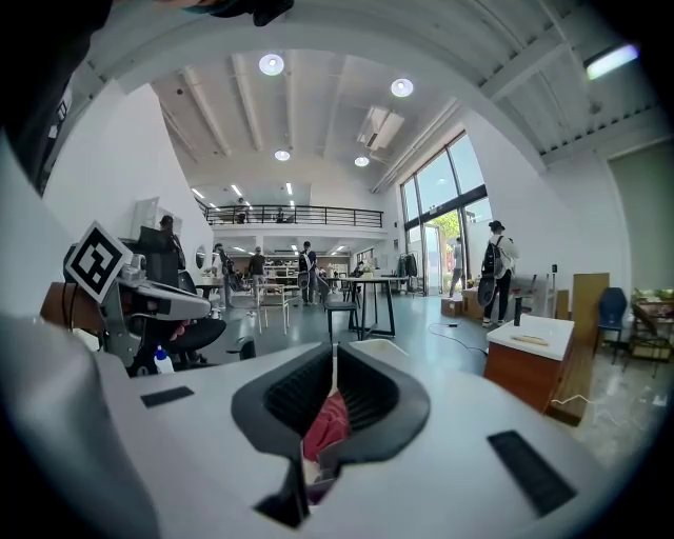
[request] Quick one: depth of pixel (399, 135)? Tell me briefly.
[reply] The distance between the lens and pixel (399, 135) is 4.11 meters.
[request] Estimate depth: pixel (333, 228). Tell me briefly.
[reply] Seen from the camera, pixel (333, 228) lies at a depth of 6.17 meters.
[request] Okay, pixel (475, 273) versus pixel (454, 301): which one's closer to the camera? Tell me briefly.
[reply] From the camera's viewpoint, the closer of pixel (475, 273) and pixel (454, 301) is pixel (454, 301).
[request] How far away does pixel (470, 234) sit from the point where this was shot? Tell me briefly.
[reply] Pixel (470, 234) sits 3.14 meters from the camera.
[request] Can you tell how far pixel (305, 168) is from the camera? Tell me briefly.
[reply] Along the camera's viewing axis, pixel (305, 168) is 5.93 meters out.
